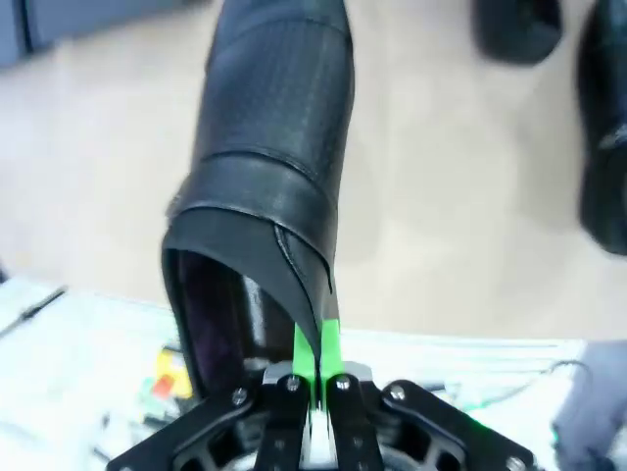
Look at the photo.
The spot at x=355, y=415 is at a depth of 0.085 m.
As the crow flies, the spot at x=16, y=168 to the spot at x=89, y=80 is 0.225 m.
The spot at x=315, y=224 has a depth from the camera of 0.124 m.
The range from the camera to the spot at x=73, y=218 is 0.422 m.
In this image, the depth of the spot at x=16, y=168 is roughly 0.413 m.
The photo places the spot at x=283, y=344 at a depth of 0.164 m.
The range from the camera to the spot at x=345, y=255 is 0.372 m.
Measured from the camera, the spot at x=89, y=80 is 0.342 m away.
